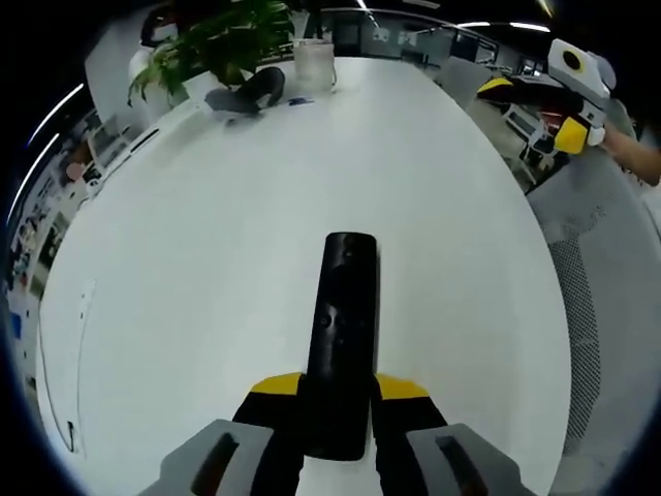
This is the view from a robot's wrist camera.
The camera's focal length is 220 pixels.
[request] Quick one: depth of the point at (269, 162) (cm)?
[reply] 23.1 centimetres
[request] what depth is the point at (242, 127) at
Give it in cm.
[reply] 29.8 centimetres
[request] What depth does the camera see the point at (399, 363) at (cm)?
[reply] 12.8 centimetres
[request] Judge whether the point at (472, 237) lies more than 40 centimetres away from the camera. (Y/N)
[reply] N
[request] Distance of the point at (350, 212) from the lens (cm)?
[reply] 18.9 centimetres
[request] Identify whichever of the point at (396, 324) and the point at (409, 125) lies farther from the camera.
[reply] the point at (409, 125)
